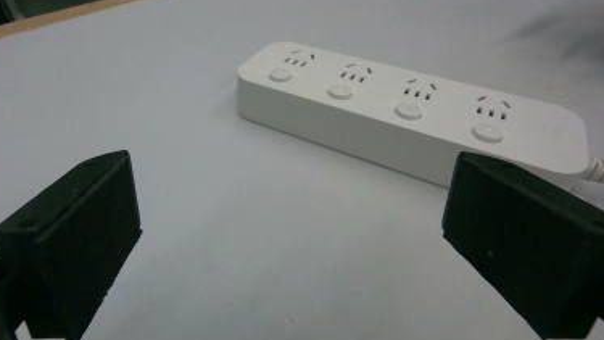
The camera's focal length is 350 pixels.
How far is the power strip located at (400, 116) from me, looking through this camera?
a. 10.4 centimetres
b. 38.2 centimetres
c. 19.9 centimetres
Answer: c.
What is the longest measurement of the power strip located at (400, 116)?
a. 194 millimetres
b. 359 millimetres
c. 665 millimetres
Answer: a.
